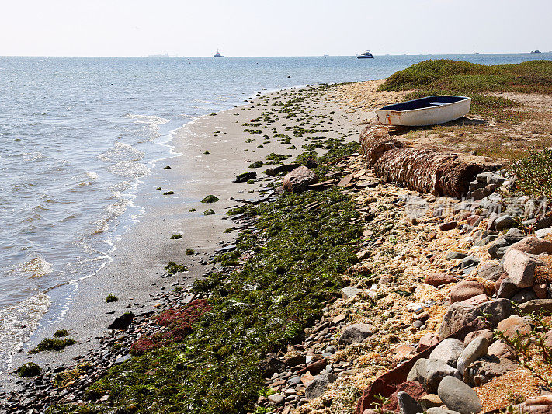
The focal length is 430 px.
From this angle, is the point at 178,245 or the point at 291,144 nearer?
the point at 178,245

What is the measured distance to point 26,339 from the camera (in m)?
10.2

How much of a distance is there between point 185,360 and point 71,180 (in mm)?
17631

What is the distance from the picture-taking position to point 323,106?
3913 cm

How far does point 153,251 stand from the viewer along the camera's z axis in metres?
14.2

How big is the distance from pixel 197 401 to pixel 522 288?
5.25 m

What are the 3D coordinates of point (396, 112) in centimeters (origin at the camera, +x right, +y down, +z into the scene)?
(524, -413, 1900)

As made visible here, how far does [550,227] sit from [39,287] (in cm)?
1284

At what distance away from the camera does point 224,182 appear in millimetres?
20563

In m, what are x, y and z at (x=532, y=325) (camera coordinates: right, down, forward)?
(3.15, 1.45, 5.39)

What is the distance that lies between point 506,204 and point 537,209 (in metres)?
0.85

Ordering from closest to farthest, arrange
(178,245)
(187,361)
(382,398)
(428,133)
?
(382,398), (187,361), (178,245), (428,133)

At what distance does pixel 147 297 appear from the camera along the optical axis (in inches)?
456

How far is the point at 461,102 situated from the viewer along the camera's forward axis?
19742 mm

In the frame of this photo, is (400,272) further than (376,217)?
No

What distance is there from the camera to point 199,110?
48.2m

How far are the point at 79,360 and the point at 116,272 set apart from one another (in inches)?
158

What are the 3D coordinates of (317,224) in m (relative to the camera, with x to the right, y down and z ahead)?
(1.27, 0.55, 13.46)

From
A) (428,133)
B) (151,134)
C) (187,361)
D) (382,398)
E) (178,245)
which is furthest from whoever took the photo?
(151,134)

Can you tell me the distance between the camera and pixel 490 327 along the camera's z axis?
5684 mm

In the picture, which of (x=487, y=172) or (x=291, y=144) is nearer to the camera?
(x=487, y=172)

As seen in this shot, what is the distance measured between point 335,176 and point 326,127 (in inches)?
482

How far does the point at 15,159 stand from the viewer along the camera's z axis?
28009mm
